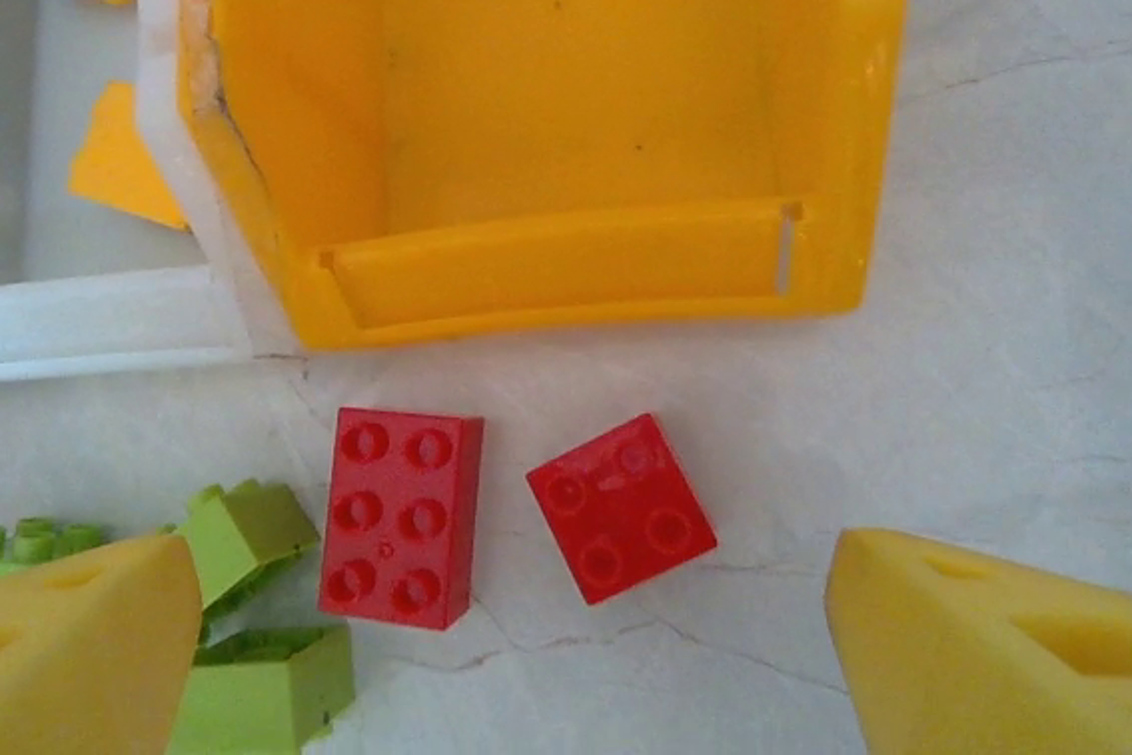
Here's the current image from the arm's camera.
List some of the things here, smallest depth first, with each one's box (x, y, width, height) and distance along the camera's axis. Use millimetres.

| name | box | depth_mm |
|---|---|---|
| red toy brick | [527, 415, 192, 190] | 169 |
| green toy brick | [170, 625, 185, 130] | 171 |
| green toy brick | [176, 479, 143, 142] | 177 |
| red toy brick | [319, 407, 164, 222] | 179 |
| yellow toy brick | [70, 82, 118, 148] | 198 |

